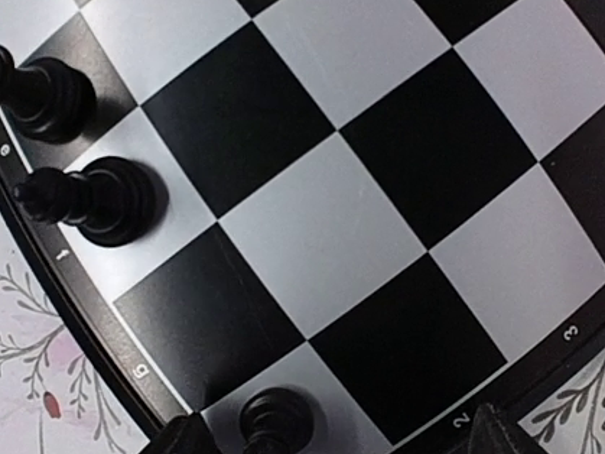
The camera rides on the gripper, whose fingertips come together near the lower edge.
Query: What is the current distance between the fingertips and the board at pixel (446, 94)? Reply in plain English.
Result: Something like 76 millimetres.
